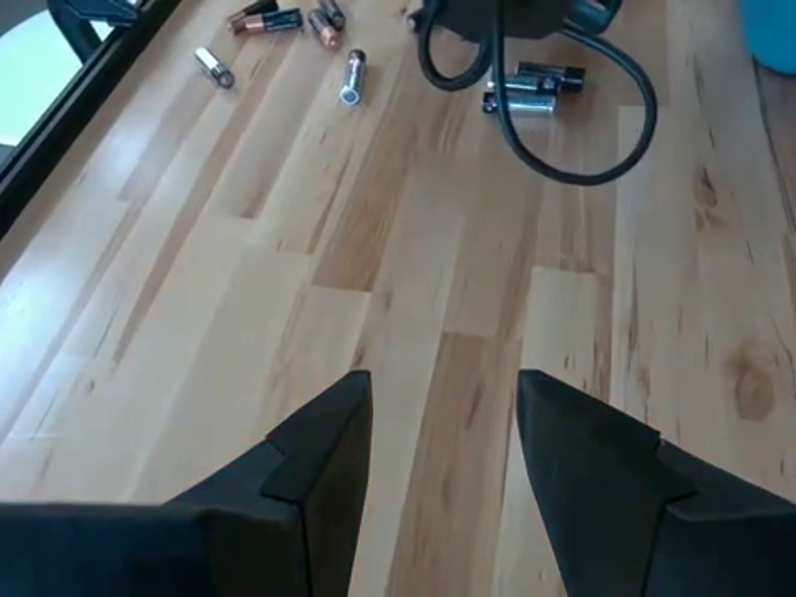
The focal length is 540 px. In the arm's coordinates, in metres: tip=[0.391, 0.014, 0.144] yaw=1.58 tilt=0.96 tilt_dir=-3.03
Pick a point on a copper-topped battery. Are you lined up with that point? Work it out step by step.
Copper-topped battery: pixel (324, 30)
Where the gripper would land if lowered vertically: (476, 543)
Gap right in the image ≈ -0.098 m
Gap up in the image ≈ 0.399 m
Image right, in the arm's axes = (cos(yaw), sin(yaw)) = (cos(1.58), sin(1.58)) = (-0.009, 1.000)
Image up, in the arm's axes = (-sin(yaw), cos(yaw)) = (-1.000, -0.009)
Move = gap right · image right + gap up · image up = -0.098 · (-0.009, 1.000) + 0.399 · (-1.000, -0.009) = (-0.398, -0.102) m
New position = tip + move = (0.391, 0.014) + (-0.398, -0.102) = (-0.007, -0.088) m
Distance to move = √((-0.398)² + (-0.102)²) = 0.411 m
Lined up (within 0.02 m)? 0.411 ≥ 0.02, so no
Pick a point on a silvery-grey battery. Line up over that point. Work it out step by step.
Silvery-grey battery: pixel (213, 67)
Where the gripper would land if lowered vertically: (476, 543)
Gap right in the image ≈ -0.189 m
Gap up in the image ≈ 0.362 m
Image right, in the arm's axes = (cos(yaw), sin(yaw)) = (cos(1.58), sin(1.58)) = (-0.009, 1.000)
Image up, in the arm's axes = (-sin(yaw), cos(yaw)) = (-1.000, -0.009)
Move = gap right · image right + gap up · image up = -0.189 · (-0.009, 1.000) + 0.362 · (-1.000, -0.009) = (-0.360, -0.192) m
New position = tip + move = (0.391, 0.014) + (-0.360, -0.192) = (0.031, -0.178) m
Distance to move = √((-0.360)² + (-0.192)²) = 0.408 m
Lined up before moving (within 0.02 m)? 0.408 ≥ 0.02, so no
